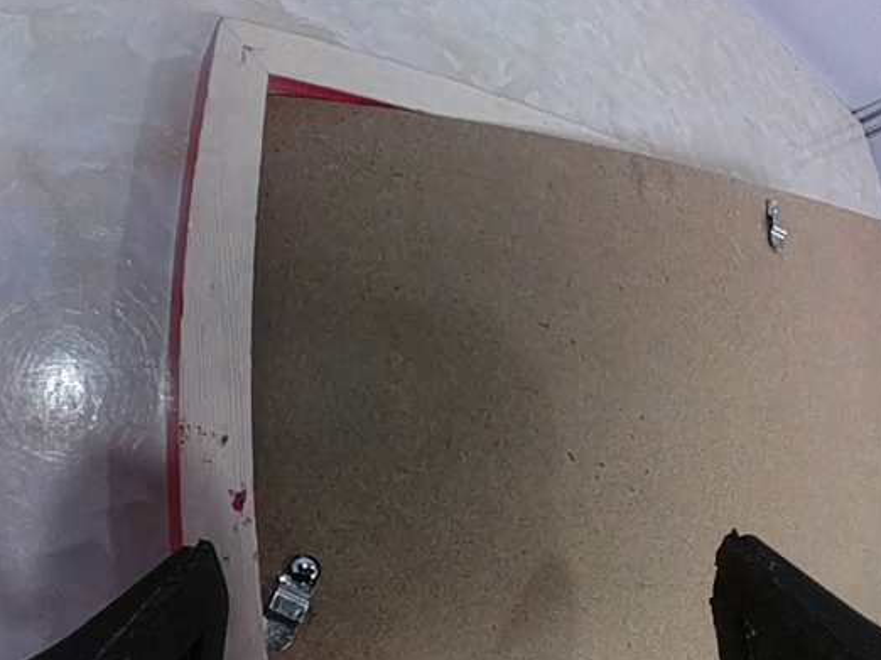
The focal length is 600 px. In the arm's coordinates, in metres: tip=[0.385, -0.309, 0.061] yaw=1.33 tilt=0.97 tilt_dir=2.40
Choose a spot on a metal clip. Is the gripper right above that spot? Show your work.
Metal clip: pixel (286, 611)
Spot straight below the gripper: (380, 566)
Gap right in the image ≈ -0.020 m
Gap up in the image ≈ -0.009 m
Image right, in the arm's axes = (cos(yaw), sin(yaw)) = (cos(1.33), sin(1.33)) = (0.238, 0.971)
Image up, in the arm's axes = (-sin(yaw), cos(yaw)) = (-0.971, 0.238)
Move = gap right × image right + gap up × image up = -0.020 × (0.238, 0.971) + (-0.009) × (-0.971, 0.238) = (0.004, -0.022) m
Goal = tip + move = (0.385, -0.309) + (0.004, -0.022) = (0.389, -0.331) m
Length of the move = √(0.004² + (-0.022)²) = 0.022 m
Lined up (within 0.02 m)? 0.022 ≥ 0.02, so no
